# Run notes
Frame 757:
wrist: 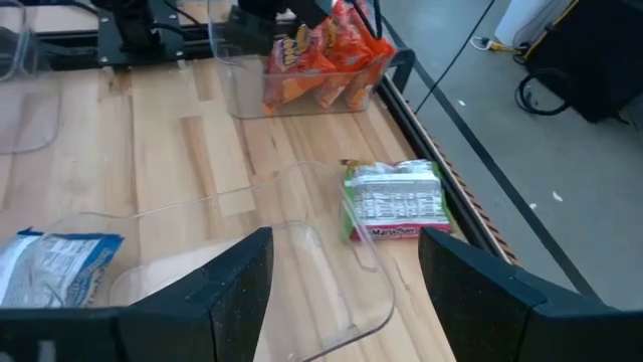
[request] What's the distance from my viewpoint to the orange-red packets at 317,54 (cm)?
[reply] 46.7
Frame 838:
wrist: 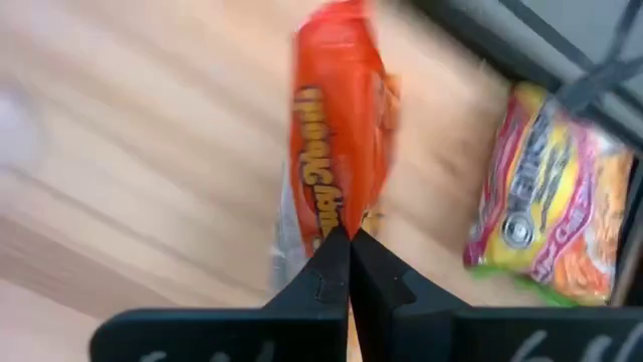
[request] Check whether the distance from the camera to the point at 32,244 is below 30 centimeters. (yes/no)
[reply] yes
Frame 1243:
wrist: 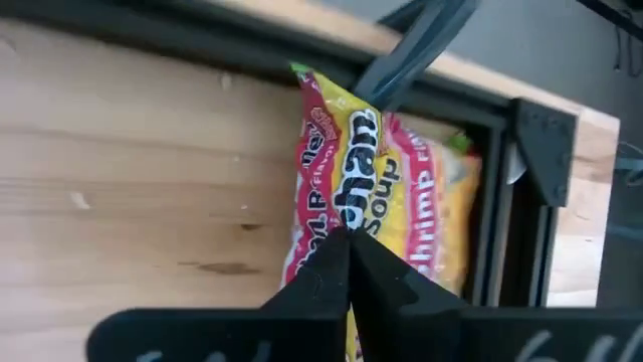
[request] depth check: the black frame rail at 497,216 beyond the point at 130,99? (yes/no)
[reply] yes
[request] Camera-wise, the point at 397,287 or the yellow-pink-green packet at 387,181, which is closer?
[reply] point at 397,287
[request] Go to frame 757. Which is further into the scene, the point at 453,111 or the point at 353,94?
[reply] point at 453,111
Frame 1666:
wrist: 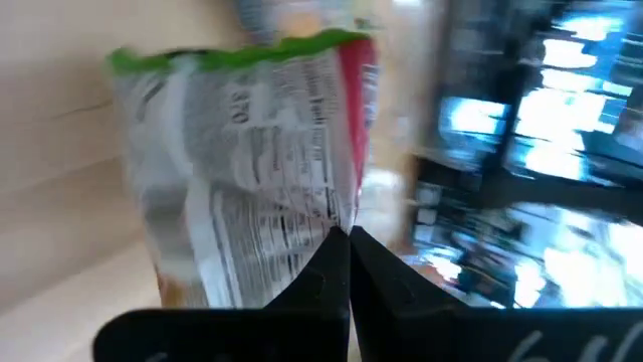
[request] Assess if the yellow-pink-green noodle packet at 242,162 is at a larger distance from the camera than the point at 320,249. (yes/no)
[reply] yes
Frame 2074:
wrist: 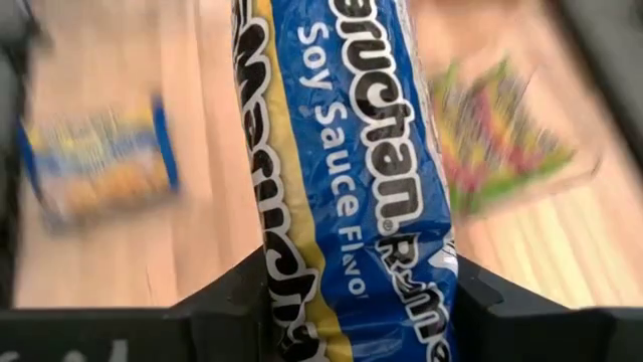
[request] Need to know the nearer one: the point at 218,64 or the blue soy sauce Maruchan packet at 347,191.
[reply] blue soy sauce Maruchan packet at 347,191
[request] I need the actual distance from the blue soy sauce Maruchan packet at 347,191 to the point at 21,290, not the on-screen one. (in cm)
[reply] 40.1
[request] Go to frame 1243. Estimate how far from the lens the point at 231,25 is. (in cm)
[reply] 14.2
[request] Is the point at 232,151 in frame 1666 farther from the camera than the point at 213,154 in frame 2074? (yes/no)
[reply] no
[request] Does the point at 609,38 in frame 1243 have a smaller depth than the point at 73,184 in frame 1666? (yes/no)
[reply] no
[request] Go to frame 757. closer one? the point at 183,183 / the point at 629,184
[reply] point at 183,183
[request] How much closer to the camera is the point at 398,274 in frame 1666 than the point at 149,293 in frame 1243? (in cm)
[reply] 6.9
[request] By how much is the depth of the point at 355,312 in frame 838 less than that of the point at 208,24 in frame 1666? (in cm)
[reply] 9.0
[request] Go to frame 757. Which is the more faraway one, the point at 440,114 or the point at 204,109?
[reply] point at 440,114
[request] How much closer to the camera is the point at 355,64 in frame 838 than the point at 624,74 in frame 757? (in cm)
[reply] 169.1
